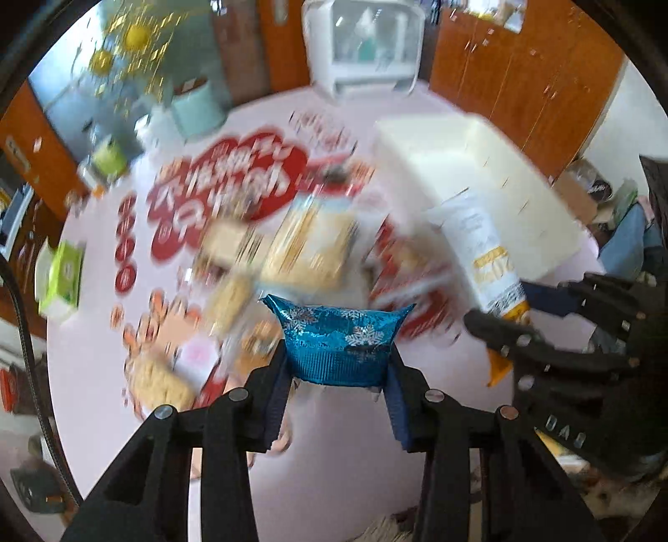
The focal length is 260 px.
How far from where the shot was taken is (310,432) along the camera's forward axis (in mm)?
236

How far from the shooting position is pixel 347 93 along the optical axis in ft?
1.552

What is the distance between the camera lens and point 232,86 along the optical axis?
1.607 ft

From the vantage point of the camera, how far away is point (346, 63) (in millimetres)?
391

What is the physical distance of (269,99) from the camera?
0.523 meters

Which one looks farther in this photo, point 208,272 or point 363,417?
point 208,272

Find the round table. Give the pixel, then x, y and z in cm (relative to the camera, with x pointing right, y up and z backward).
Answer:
(355, 450), at (2.5, -17.6, -22.6)

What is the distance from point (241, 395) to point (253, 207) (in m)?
0.302

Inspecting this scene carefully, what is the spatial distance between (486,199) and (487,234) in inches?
12.20

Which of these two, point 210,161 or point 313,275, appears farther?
point 210,161

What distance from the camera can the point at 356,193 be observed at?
0.365 metres

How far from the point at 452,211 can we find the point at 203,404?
30.5 cm

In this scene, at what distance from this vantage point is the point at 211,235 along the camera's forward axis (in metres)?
0.291

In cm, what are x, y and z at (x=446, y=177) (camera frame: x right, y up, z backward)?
(19.4, 17.9, -37.9)

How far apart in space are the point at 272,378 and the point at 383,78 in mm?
630

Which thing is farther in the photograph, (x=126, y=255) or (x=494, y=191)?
(x=494, y=191)

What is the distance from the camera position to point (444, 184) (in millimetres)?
372

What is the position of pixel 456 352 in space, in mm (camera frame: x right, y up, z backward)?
(144, -81, -267)
